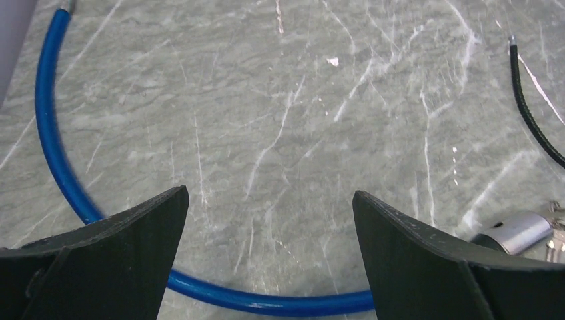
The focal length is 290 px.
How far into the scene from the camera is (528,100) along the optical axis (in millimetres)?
257

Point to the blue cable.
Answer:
(266, 303)

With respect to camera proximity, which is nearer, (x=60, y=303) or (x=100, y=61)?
(x=60, y=303)

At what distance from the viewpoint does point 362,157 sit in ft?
0.784

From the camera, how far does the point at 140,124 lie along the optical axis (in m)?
0.259

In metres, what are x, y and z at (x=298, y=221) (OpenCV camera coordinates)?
(0.012, 0.045, 0.218)

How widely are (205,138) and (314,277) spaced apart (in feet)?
0.473

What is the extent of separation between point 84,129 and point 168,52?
110mm

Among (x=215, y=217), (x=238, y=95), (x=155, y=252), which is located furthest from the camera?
(x=238, y=95)

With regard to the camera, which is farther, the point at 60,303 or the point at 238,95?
the point at 238,95

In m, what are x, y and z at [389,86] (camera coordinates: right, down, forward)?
(0.101, -0.071, 0.269)

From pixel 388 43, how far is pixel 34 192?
0.350 metres

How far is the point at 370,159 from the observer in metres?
0.238

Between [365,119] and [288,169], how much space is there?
8.3 centimetres

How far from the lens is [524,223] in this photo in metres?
0.190

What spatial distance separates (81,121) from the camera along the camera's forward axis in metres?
0.263

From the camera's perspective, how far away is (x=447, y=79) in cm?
27.0

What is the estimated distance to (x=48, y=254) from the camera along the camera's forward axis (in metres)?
0.063
